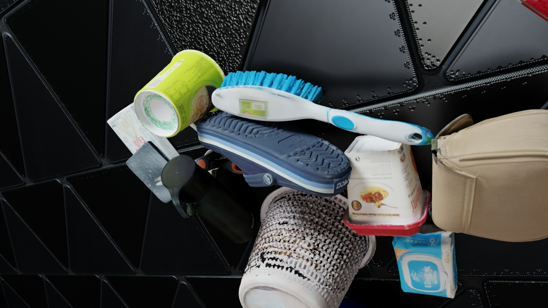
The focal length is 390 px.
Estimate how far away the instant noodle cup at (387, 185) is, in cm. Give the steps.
Edge pixels: (378, 137), (378, 235)
Actual size parallel to the image plane ≈ 14.3 cm
Apparent size = 235 − 137 = 98 px
Depth = focal length × actual size / apparent size = 390 × 14.3 / 98 = 56.9 cm
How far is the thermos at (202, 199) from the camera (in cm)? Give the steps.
Edge pixels: (165, 164), (246, 242)
Actual size parallel to the image plane ≈ 19.5 cm
Apparent size = √((246 − 165)² + (242 − 164)²) = 112 px
Depth = focal length × actual size / apparent size = 390 × 19.5 / 112 = 67.9 cm
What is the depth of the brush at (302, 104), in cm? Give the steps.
Edge pixels: (211, 95), (431, 132)
Actual size parallel to the image plane ≈ 30.7 cm
Apparent size = √((431 − 211)² + (132 − 95)²) = 223 px
Depth = focal length × actual size / apparent size = 390 × 30.7 / 223 = 53.7 cm
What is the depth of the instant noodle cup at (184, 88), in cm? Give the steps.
Edge pixels: (146, 128), (214, 60)
Actual size parallel to the image plane ≈ 15.1 cm
Apparent size = √((214 − 146)² + (128 − 60)²) = 96 px
Depth = focal length × actual size / apparent size = 390 × 15.1 / 96 = 61.3 cm
